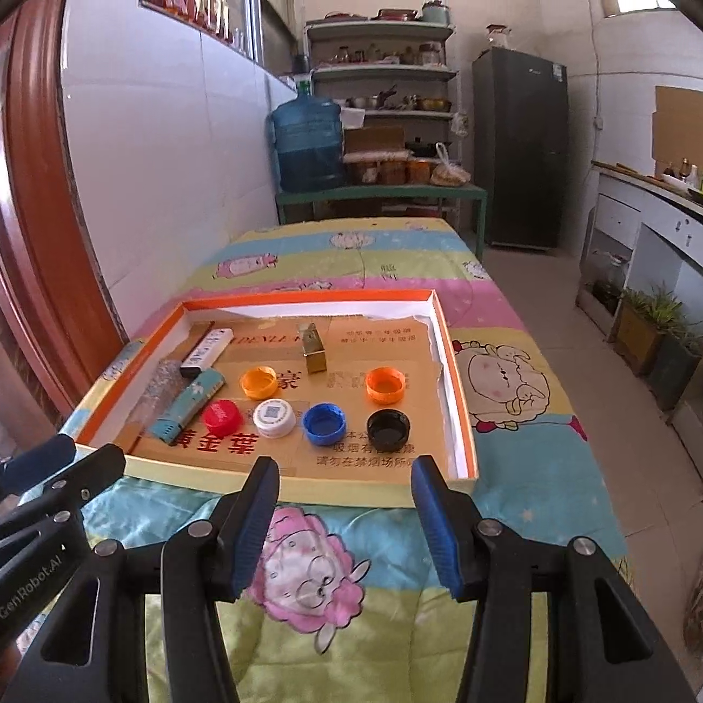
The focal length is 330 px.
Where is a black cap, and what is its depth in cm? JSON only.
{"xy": [388, 428], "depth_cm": 23.3}
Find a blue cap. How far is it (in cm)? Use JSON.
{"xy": [325, 425], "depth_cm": 24.0}
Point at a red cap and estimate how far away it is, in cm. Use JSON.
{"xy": [223, 418], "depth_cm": 24.1}
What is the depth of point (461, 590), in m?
0.063
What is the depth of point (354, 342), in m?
0.323
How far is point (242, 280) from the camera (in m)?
0.482
